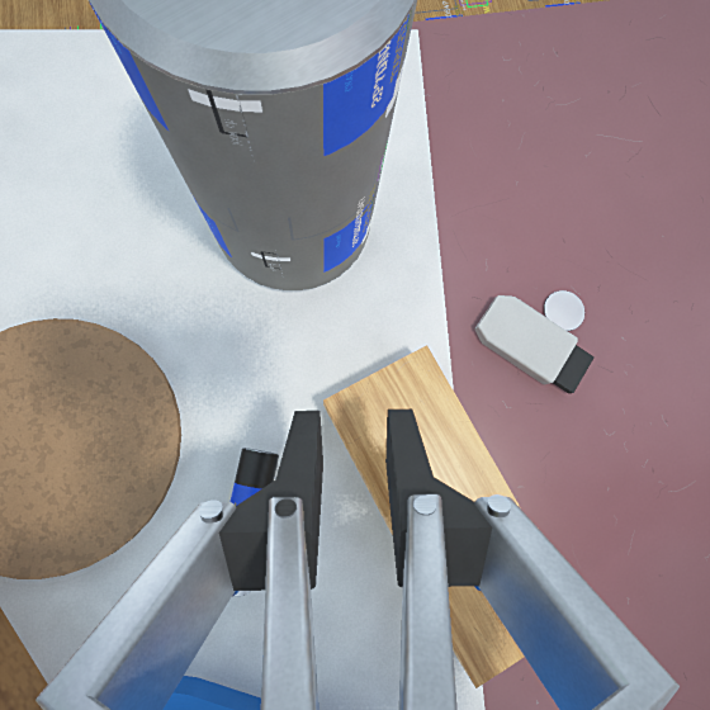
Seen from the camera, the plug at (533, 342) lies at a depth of 197 millimeters.
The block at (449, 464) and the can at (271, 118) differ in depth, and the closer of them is the can.
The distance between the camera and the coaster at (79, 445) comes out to 181 millimeters.
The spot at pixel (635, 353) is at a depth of 208 millimeters.
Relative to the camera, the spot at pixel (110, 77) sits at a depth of 214 millimeters.
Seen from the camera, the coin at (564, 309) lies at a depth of 207 millimeters.
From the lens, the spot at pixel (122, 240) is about 201 millimeters away.
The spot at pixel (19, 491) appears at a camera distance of 176 millimeters.
